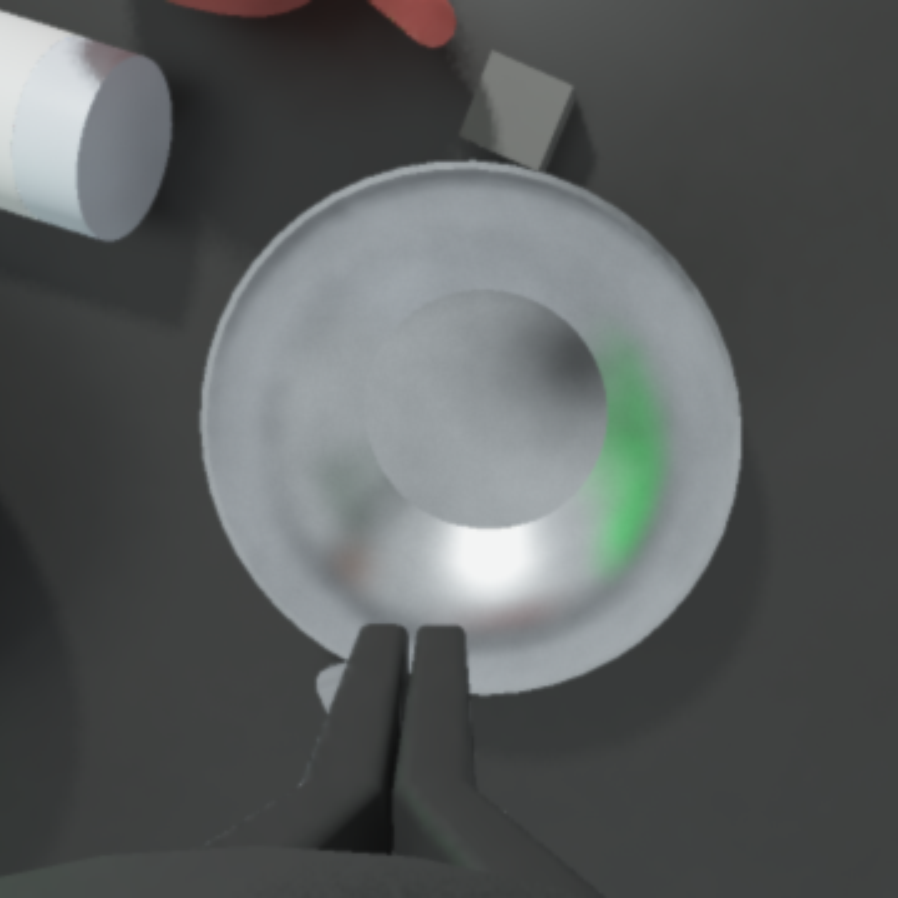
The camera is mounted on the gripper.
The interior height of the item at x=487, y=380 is 4 centimetres.
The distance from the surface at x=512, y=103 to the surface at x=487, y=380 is 7 centimetres.
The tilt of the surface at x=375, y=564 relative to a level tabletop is 43 degrees.
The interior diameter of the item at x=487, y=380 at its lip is 12 centimetres.
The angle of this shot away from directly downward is 16 degrees.
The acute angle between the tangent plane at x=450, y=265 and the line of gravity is 56 degrees.
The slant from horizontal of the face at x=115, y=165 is 90 degrees.
